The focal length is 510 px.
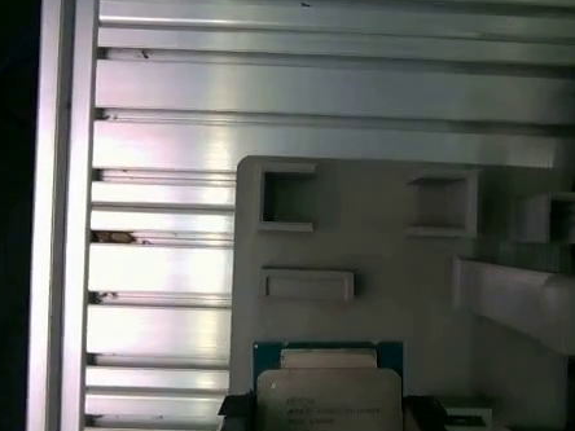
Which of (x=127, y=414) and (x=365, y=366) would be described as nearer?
(x=365, y=366)

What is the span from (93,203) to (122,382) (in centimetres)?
11.7

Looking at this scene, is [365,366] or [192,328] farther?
[192,328]

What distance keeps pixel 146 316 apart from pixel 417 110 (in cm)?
22.1

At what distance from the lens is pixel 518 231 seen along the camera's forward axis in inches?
12.50

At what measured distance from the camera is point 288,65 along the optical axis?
0.335 metres

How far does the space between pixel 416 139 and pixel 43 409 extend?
0.297 metres

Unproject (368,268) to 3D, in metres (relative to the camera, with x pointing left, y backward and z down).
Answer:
(-0.052, -0.325, 0.034)

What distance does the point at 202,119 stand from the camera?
0.335 meters

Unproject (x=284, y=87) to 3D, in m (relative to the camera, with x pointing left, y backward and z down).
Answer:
(0.002, -0.334, -0.083)

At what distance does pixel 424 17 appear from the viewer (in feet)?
1.101

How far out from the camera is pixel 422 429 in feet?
0.415

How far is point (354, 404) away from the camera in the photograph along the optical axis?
145 millimetres

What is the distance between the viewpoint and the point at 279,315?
323 mm

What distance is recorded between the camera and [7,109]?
1.151 meters

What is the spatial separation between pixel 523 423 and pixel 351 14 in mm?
289
